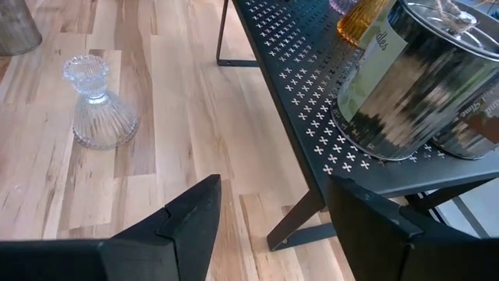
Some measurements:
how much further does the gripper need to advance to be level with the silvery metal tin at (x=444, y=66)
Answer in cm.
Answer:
4.4 cm.
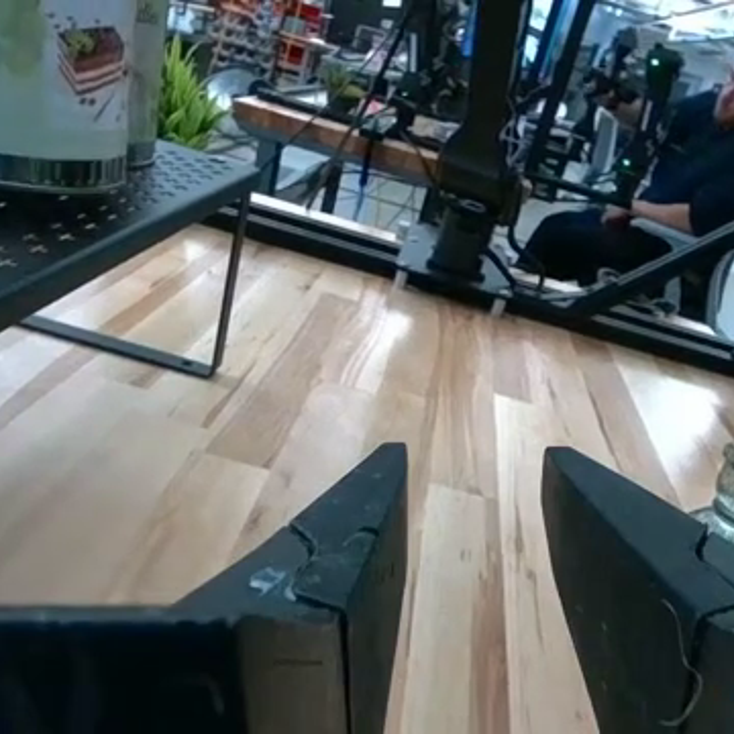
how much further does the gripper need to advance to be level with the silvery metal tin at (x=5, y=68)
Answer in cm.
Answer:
15.7 cm.
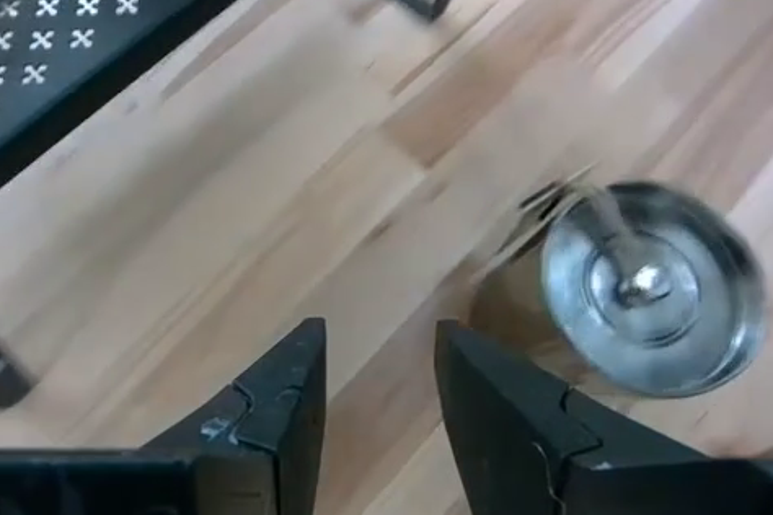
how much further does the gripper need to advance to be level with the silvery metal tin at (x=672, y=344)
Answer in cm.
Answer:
6.1 cm.
